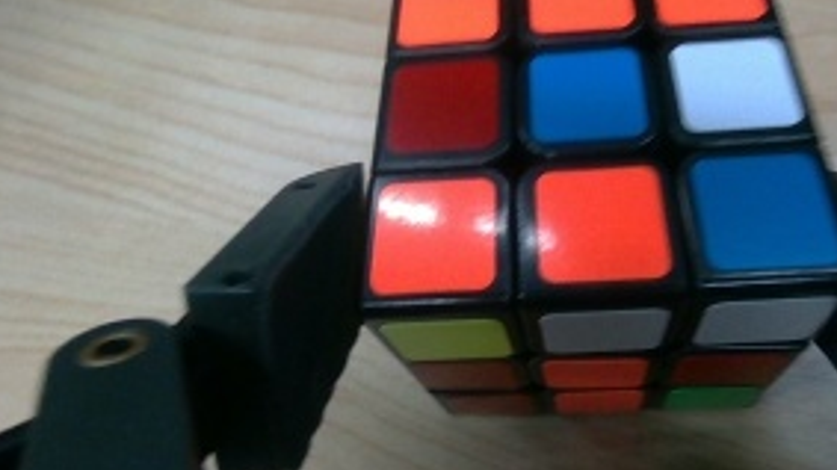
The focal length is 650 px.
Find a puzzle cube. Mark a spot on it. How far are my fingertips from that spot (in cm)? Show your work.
Where the fingertips would meet: pixel (567, 217), depth: about 11.2 cm
Puzzle cube: pixel (601, 181), depth: about 7.2 cm
Ahead = object depth - fingertip depth = 7.2 - 11.2 = -4.0 cm
Right of the fingertips: about 0.1 cm
Down from the fingertips: about -0.6 cm
Distance = sqrt(ahead^2 + right^2 + down^2) = sqrt((-4.0)^2 + 0.1^2 + (-0.6)^2) = 4.0 cm
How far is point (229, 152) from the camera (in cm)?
15.7
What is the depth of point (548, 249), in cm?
6.9
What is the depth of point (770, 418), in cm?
11.4
